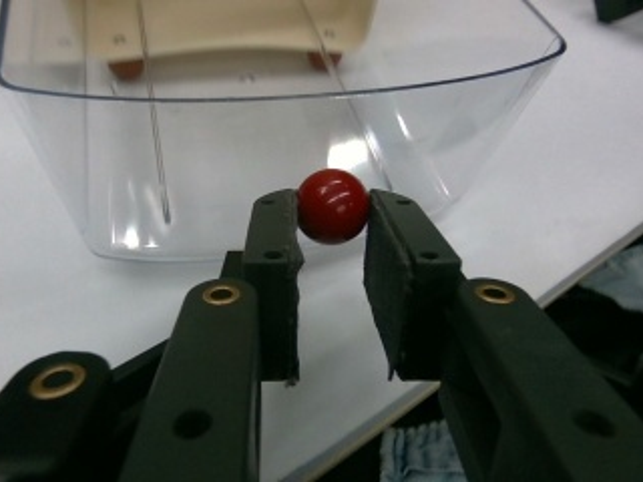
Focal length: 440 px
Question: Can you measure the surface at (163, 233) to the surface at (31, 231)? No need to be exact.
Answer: 2 in

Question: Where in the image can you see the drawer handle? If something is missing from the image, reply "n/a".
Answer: n/a

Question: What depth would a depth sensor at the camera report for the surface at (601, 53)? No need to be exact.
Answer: 11 in

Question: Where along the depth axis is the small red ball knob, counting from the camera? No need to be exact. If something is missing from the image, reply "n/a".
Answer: 4 in

